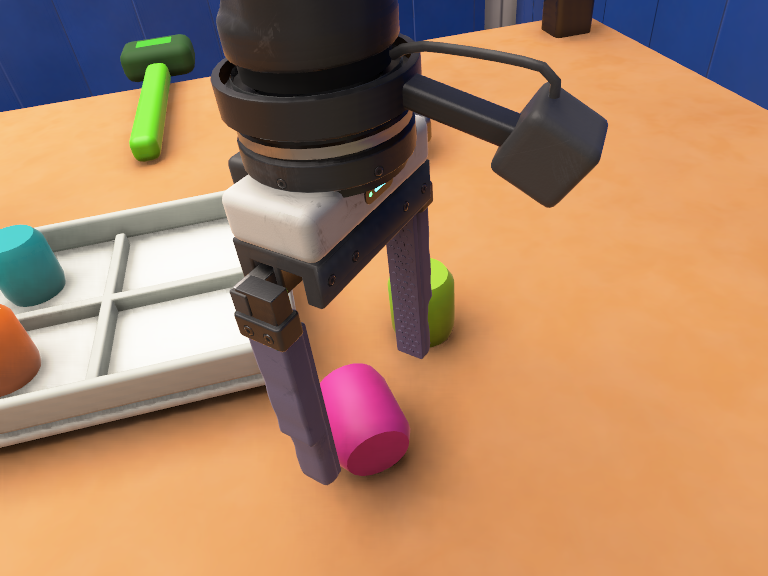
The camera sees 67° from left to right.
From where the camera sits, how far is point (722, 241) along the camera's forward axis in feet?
1.480

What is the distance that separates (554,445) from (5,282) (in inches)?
15.42

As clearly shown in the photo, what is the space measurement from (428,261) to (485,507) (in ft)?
0.433

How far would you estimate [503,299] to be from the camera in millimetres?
423

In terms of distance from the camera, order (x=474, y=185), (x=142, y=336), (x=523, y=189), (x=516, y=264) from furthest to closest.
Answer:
(x=474, y=185) → (x=516, y=264) → (x=142, y=336) → (x=523, y=189)

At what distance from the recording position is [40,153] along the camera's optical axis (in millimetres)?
686

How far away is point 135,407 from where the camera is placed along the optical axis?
1.164 ft

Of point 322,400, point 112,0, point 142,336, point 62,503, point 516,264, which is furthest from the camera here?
point 112,0

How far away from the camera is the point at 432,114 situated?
17.8cm

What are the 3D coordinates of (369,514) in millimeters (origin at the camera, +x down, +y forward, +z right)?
(119, 305, -8)

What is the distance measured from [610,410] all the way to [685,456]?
0.147ft

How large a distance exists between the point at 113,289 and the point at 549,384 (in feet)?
1.029

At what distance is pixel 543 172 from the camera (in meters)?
0.167

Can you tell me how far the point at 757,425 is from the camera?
0.325 meters

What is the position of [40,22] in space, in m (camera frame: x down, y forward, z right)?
(-0.726, 1.582, -0.939)

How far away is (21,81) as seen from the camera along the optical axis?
1660 mm

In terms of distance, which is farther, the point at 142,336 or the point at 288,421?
the point at 142,336

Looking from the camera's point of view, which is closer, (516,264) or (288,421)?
(288,421)

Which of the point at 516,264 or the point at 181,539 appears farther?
the point at 516,264

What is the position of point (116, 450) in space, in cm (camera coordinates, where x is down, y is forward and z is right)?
(9.8, 35.1, -16.2)

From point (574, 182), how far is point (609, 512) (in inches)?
7.98

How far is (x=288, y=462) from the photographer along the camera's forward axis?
33.4 centimetres

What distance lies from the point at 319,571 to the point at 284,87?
22.9 cm
